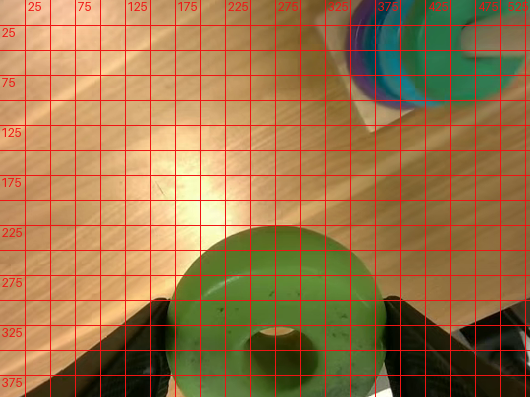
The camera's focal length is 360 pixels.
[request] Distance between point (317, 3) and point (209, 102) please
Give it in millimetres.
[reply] about 98 millimeters
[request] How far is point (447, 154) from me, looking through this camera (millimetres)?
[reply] about 272 millimeters
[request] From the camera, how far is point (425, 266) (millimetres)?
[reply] about 310 millimeters
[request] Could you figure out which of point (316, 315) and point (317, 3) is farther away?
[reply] point (317, 3)
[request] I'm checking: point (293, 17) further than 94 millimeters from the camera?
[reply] yep
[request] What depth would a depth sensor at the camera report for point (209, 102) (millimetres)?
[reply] about 252 millimeters
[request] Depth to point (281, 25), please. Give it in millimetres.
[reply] about 235 millimeters
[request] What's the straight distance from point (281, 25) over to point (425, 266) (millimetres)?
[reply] about 229 millimeters
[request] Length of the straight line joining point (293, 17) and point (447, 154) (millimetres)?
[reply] about 154 millimeters
